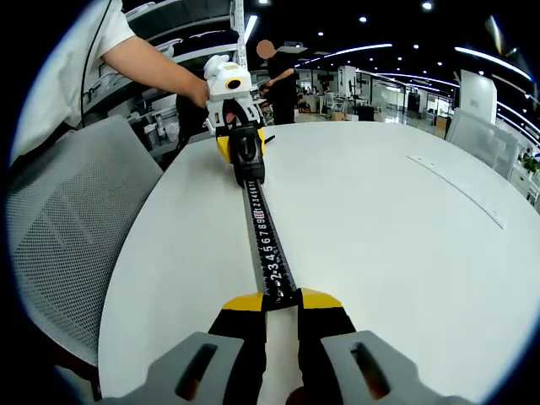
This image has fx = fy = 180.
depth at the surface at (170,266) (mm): 152
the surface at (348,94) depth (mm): 4469
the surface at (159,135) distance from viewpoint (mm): 943
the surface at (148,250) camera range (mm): 170
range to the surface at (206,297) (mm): 126
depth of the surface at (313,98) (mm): 4583
